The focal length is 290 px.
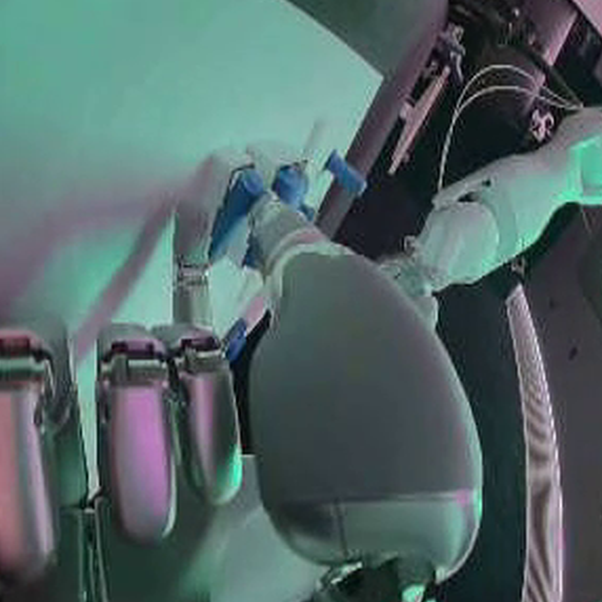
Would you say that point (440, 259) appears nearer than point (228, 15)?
No

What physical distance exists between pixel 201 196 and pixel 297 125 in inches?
3.57

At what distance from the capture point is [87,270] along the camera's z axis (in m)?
0.09

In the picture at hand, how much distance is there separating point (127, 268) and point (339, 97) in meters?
0.21

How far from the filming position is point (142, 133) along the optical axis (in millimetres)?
83

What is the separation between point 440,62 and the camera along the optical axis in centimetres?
122.2

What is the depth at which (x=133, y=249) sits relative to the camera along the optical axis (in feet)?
0.36

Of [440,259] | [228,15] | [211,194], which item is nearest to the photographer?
[228,15]

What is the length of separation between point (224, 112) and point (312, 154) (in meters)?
0.13

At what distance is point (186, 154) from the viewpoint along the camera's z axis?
11.0cm

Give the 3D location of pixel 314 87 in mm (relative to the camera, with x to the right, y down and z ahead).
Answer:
(14, -117, 175)

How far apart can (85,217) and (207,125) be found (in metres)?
0.06

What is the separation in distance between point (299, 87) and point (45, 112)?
147 millimetres

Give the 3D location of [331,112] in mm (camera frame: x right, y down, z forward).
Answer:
(31, -129, 226)

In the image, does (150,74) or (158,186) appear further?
(158,186)

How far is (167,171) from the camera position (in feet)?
0.34

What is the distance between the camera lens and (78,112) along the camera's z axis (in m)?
0.06

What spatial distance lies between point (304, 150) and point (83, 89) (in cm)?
18.2

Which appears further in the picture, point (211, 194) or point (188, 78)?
point (211, 194)

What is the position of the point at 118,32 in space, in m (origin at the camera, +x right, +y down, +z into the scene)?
(-0.048, -0.062, 0.054)

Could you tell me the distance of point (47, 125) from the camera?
50 mm

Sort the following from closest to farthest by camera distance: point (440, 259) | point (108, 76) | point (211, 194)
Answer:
point (108, 76) → point (211, 194) → point (440, 259)

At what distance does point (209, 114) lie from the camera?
0.11 metres
